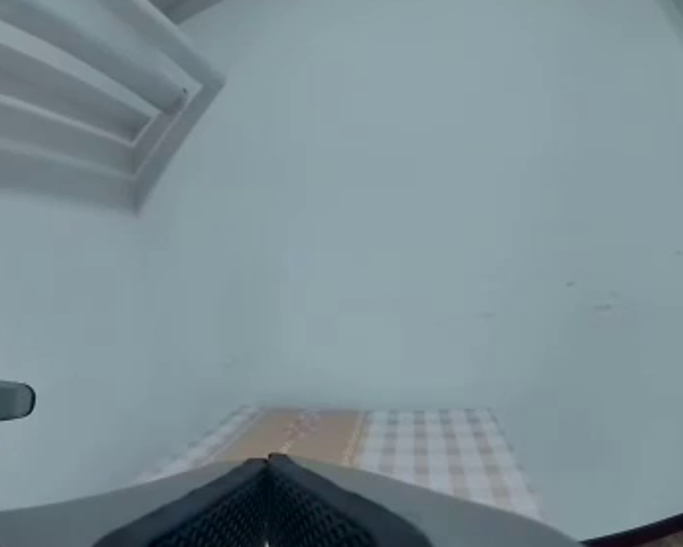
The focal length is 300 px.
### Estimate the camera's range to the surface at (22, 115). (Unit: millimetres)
Approximately 599 mm.

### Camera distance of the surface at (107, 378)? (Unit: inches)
That's 32.4 in.

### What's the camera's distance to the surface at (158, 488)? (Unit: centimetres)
Roughly 6.6 cm.

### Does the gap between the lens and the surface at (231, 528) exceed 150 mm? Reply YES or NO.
NO

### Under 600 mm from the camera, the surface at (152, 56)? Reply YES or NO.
NO

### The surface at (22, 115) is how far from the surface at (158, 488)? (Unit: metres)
Roughly 1.287 m.

